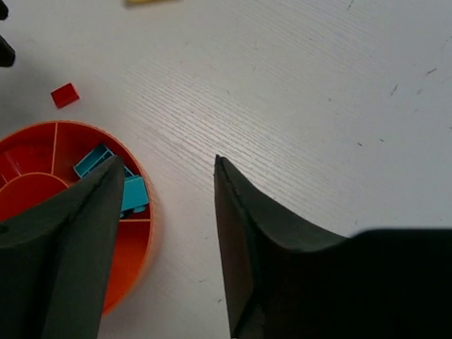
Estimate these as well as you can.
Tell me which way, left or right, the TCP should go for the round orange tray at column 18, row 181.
left
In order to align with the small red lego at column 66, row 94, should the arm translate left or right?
left
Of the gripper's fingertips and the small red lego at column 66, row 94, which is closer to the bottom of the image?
the gripper's fingertips
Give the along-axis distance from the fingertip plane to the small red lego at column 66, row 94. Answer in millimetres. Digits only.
179
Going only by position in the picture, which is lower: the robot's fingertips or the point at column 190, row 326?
the point at column 190, row 326
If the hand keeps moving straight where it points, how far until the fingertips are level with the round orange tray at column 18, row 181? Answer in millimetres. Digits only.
41
